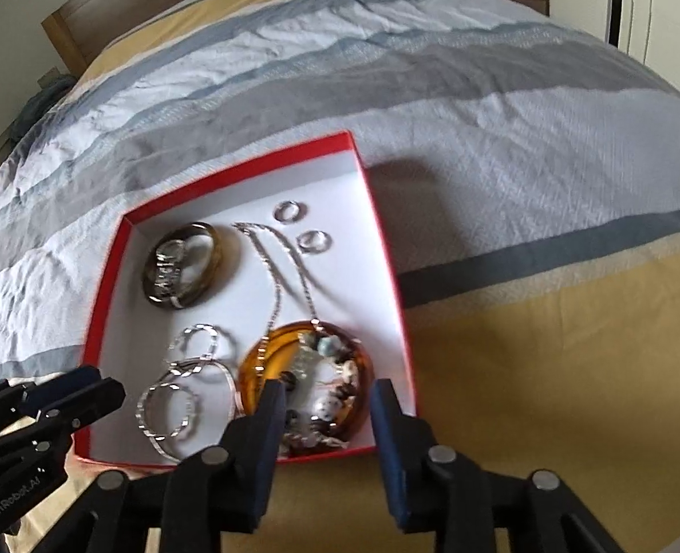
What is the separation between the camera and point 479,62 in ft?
1.120

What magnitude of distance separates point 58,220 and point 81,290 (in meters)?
0.198

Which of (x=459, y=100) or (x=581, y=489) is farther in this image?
(x=459, y=100)

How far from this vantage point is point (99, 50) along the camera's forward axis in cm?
119.1

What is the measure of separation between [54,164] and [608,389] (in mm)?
907

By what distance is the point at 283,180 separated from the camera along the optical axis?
260 mm

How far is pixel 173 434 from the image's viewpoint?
17.9cm

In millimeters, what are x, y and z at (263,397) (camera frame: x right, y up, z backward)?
(-23, -36, -98)

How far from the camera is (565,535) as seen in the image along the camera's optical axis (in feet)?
0.150

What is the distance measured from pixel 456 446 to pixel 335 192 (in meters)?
0.187

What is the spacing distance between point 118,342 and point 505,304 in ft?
0.855

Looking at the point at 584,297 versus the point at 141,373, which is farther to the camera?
the point at 141,373

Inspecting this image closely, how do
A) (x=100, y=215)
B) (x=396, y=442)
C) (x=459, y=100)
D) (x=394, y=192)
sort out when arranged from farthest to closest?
(x=100, y=215) → (x=459, y=100) → (x=394, y=192) → (x=396, y=442)

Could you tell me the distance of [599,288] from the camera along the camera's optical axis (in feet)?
0.549

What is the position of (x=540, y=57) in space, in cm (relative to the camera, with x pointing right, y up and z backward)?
(26.2, 28.8, -33.8)

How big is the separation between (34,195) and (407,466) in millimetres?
776

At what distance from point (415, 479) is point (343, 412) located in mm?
95

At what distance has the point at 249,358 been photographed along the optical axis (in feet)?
0.616

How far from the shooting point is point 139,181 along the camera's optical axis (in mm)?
341

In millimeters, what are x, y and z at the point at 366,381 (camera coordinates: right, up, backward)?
(13, -51, -167)

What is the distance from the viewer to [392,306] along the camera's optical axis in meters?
0.195

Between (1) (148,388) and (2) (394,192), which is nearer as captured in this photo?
(1) (148,388)

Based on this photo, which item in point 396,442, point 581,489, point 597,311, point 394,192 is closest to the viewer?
point 396,442
